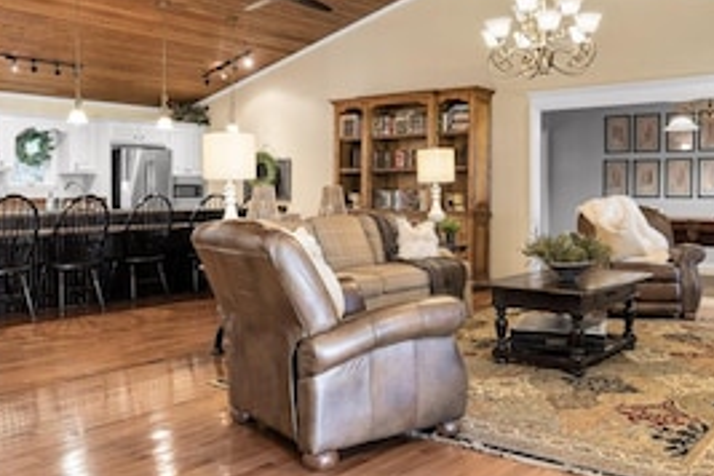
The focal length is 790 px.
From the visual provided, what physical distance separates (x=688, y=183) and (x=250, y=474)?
904cm

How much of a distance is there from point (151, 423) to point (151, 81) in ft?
22.9

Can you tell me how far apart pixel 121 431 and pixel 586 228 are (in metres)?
4.66

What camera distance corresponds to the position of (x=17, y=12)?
7.39 metres

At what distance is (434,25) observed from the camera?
8.71 metres

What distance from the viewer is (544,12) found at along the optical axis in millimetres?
5067

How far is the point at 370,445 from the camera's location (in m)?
3.49

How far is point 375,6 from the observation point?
8993mm

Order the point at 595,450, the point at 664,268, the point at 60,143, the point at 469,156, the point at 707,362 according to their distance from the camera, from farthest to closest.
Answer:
the point at 60,143, the point at 469,156, the point at 664,268, the point at 707,362, the point at 595,450

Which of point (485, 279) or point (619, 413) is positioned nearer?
point (619, 413)

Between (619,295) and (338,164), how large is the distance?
524 centimetres

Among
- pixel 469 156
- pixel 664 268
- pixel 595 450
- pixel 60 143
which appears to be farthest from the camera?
pixel 60 143

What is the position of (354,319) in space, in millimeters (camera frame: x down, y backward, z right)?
(338, -3347, -6)

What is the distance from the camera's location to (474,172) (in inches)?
331

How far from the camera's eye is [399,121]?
8981mm

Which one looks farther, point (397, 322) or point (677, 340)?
point (677, 340)

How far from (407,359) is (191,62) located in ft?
23.1

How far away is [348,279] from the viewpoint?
5.61m

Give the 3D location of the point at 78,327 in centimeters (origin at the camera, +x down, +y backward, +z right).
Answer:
(70, -642, -220)

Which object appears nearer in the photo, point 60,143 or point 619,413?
point 619,413

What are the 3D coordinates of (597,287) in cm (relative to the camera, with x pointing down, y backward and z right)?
(29, -466, 143)

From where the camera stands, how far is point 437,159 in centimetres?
748

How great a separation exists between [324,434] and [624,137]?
8.93 meters
